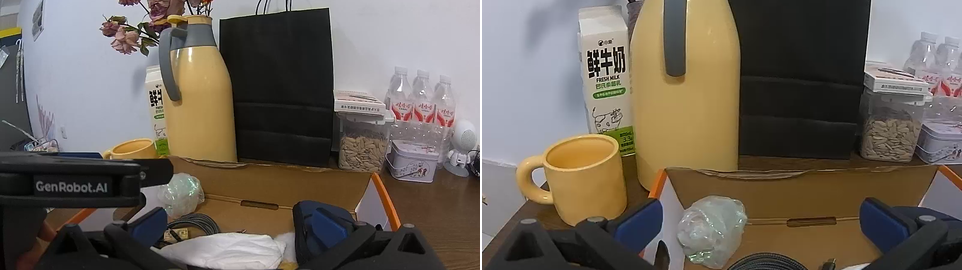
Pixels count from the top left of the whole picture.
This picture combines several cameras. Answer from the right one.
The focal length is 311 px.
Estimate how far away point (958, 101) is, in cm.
53.8
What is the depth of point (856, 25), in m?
0.431
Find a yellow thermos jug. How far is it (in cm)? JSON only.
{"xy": [689, 79], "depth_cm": 31.8}
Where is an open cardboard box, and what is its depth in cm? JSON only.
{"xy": [804, 190], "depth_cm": 32.5}
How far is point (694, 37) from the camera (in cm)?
30.8
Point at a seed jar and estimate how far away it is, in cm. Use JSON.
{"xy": [888, 128], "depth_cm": 47.7}
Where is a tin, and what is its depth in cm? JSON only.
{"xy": [945, 144], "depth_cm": 47.9}
